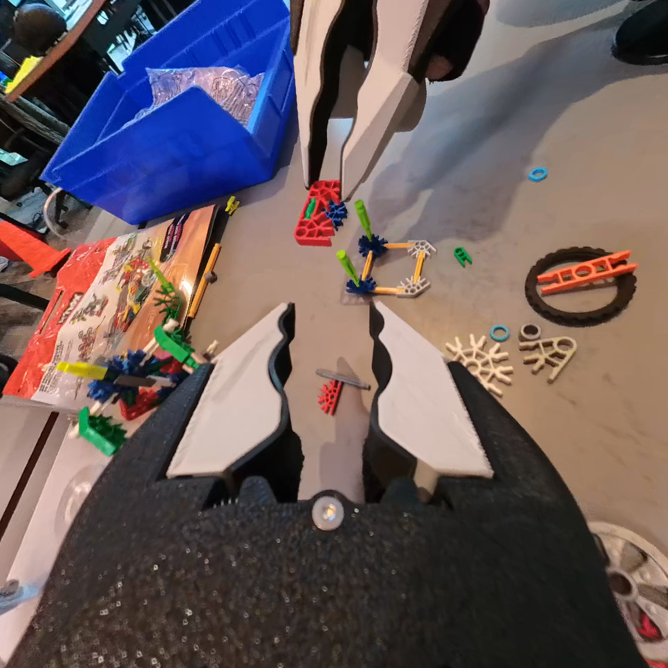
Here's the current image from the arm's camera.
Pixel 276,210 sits 11 in from the camera.
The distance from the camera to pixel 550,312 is 6 in.
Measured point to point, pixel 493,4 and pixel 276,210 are 11 in apart.
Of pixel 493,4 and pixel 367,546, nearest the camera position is pixel 367,546.
